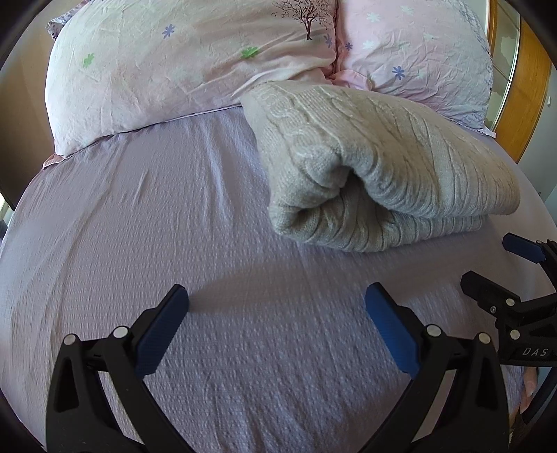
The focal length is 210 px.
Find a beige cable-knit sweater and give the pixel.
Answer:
[383, 167]

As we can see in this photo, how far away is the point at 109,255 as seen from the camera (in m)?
0.121

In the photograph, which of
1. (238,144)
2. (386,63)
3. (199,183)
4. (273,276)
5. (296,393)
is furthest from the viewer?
(386,63)

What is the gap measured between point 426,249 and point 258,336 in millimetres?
125

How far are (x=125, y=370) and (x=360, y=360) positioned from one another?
103 mm

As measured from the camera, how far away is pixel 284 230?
9.4cm

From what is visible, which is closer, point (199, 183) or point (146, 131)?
point (199, 183)

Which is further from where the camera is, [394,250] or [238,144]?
[238,144]

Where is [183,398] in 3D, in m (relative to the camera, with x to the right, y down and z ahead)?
(-0.048, 0.087, 0.073)

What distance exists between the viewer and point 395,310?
78mm

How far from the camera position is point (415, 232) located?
115 millimetres

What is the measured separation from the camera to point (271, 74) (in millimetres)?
231

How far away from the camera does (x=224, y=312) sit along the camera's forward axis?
0.341ft

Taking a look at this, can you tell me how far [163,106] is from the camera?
226mm

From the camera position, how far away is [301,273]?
11.7 cm

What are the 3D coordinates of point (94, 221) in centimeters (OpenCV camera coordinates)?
(-16.3, -0.5, 13.7)

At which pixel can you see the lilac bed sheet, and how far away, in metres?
(174, 226), 0.137 metres

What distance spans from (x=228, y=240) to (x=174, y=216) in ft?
0.159

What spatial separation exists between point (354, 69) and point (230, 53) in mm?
195
